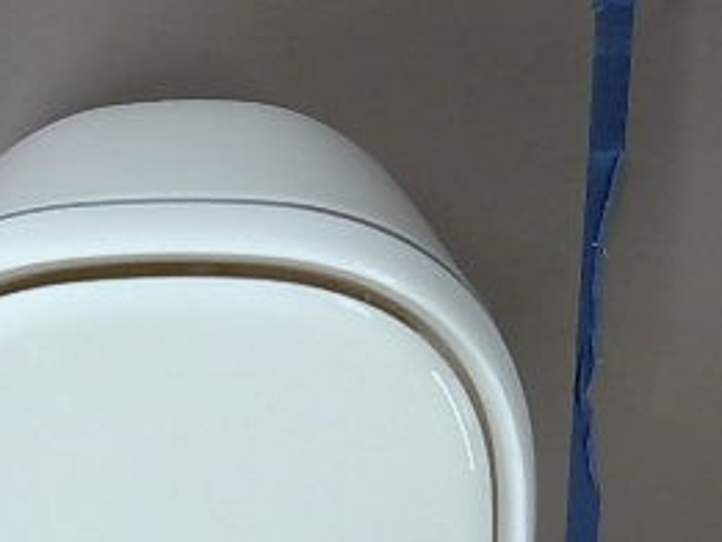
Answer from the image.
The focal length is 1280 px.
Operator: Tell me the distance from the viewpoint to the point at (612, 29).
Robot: 34.0cm
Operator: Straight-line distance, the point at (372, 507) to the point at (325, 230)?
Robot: 5.1cm
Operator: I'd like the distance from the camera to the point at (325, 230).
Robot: 21.2cm
